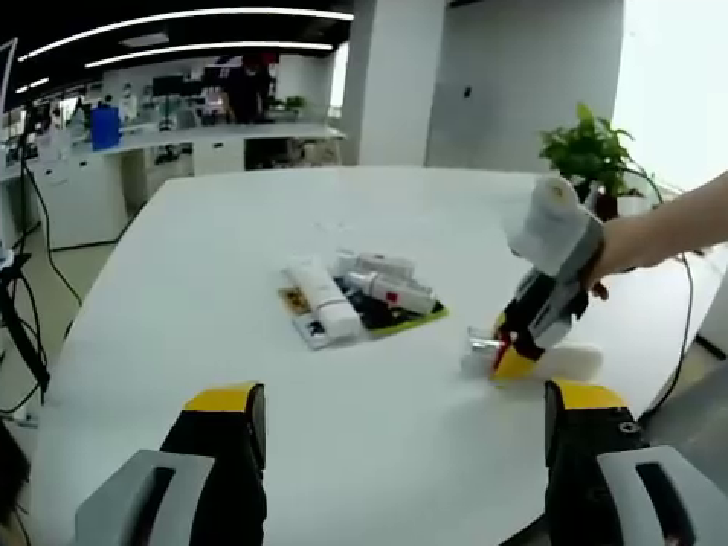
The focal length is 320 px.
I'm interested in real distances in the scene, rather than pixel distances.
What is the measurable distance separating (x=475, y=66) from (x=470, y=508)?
3.569 m

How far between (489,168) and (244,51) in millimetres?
4844

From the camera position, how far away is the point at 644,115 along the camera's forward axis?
1.420 metres

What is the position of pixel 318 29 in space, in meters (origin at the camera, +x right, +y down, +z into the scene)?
(-0.929, -4.227, 4.467)

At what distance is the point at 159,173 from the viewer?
350.1cm

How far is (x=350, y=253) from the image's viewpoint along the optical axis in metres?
0.498

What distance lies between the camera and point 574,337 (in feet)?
1.204

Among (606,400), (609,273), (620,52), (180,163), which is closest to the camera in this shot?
(606,400)

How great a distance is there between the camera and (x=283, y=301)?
417 mm

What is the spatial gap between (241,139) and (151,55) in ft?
14.874

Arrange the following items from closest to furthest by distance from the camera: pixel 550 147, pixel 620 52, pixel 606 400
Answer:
pixel 606 400, pixel 550 147, pixel 620 52

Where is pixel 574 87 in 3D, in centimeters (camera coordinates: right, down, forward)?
(165.9, -146.8, 185.6)

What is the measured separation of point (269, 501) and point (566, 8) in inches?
128.55

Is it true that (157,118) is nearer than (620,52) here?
No

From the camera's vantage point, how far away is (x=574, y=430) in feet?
0.228

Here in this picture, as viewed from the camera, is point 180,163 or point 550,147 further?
point 180,163

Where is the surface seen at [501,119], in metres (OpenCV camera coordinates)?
(1.283, -1.446, 2.610)

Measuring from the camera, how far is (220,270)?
1.550 ft

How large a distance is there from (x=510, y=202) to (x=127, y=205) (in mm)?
2860

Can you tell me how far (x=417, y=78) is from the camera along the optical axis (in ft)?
8.294

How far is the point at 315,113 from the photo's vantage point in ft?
13.677

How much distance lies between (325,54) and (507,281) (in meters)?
6.046
